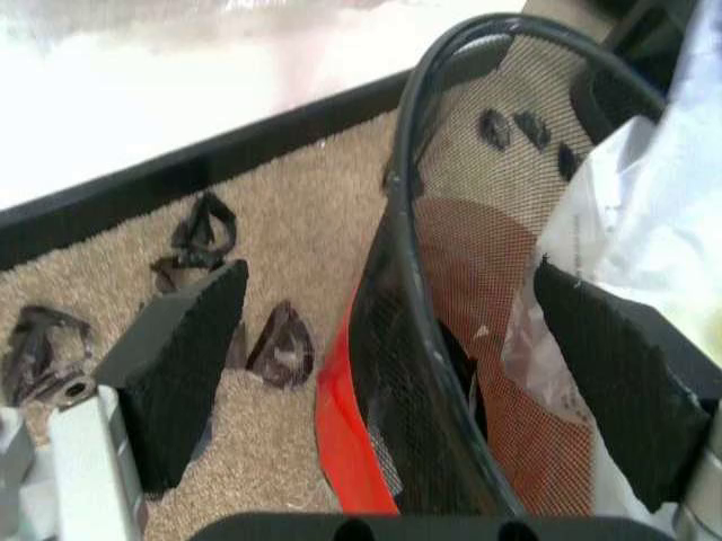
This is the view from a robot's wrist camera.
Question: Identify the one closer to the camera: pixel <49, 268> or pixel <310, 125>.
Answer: Pixel <49, 268>

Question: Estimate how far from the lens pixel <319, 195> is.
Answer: About 44.5cm

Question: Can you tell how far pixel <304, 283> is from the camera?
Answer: About 40.0cm

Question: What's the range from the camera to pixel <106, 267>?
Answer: About 34.1cm

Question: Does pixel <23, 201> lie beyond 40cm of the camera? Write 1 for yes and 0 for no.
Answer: 0

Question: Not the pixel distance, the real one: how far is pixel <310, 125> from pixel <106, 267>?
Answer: About 24.0cm

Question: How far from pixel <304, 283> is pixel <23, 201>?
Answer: About 23.8cm

